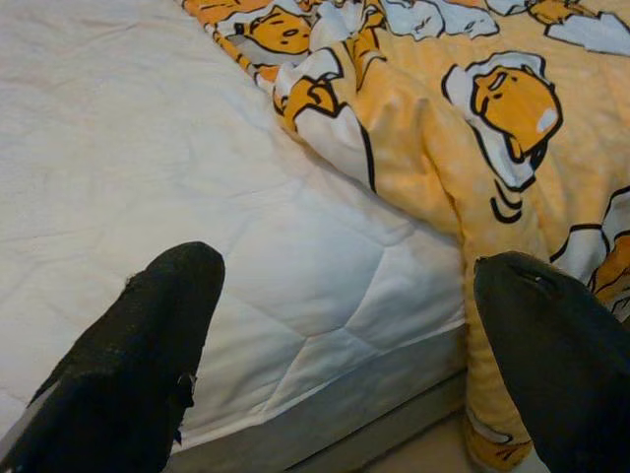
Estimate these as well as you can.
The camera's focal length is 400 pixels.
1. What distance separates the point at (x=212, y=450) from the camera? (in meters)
0.398 m.
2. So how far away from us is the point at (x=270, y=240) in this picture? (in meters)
0.369 m.
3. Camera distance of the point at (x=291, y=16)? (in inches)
24.4 in.
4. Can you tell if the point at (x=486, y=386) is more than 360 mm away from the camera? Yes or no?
Yes.
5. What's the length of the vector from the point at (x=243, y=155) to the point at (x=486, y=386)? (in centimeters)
38.4 cm.
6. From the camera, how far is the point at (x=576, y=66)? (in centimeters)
49.7 cm.
